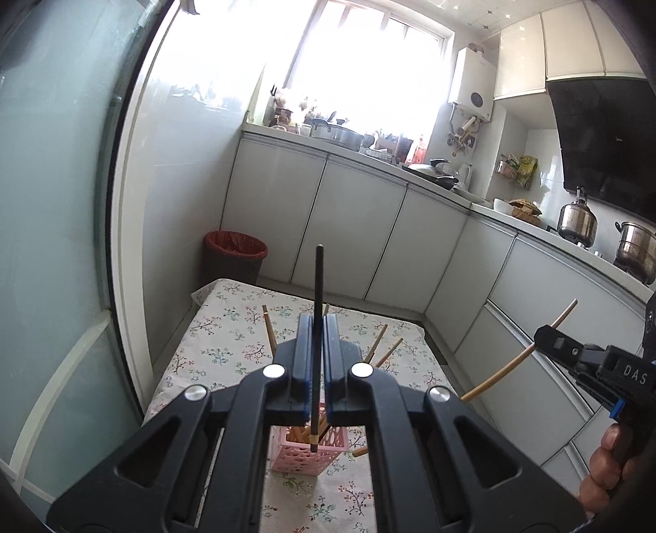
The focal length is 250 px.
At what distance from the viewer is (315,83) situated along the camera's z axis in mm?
1457

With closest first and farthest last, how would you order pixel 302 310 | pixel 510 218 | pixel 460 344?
1. pixel 302 310
2. pixel 510 218
3. pixel 460 344

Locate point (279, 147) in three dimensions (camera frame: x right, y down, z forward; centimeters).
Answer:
(-16.2, -47.9, 101.7)

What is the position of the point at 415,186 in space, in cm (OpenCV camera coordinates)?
(47.1, -34.3, 110.6)

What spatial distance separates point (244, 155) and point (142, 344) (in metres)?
0.913

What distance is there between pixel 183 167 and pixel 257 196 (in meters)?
0.521

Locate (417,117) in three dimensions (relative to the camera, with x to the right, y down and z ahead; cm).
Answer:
(72.9, -101.3, 151.6)

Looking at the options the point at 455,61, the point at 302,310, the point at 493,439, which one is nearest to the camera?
the point at 493,439

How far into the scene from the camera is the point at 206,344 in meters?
0.419

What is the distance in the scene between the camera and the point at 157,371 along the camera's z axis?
0.595 metres

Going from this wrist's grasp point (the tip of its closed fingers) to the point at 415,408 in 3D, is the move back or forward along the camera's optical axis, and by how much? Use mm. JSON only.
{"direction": "back", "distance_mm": 68}

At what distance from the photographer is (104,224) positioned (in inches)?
7.77

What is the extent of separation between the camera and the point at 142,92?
0.170 metres

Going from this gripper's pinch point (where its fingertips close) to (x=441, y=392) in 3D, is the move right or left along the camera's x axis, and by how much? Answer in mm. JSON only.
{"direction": "right", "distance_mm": 39}

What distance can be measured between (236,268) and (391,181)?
2.540 feet

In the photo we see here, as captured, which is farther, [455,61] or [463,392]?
[455,61]

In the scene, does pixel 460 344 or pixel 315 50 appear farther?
pixel 315 50

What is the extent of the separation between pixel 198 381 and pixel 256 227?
0.873m

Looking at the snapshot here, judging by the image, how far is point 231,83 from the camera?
0.646 m

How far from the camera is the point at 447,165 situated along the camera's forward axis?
1268 millimetres

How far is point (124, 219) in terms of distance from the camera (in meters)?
0.225

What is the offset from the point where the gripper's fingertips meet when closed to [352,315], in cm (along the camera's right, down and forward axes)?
(9.9, 12.1, 54.5)

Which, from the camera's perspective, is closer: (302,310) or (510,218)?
(302,310)

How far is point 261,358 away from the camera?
44.1 cm

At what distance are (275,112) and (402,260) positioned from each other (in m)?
1.145

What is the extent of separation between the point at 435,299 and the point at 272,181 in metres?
1.064

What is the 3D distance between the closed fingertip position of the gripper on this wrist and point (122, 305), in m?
0.285
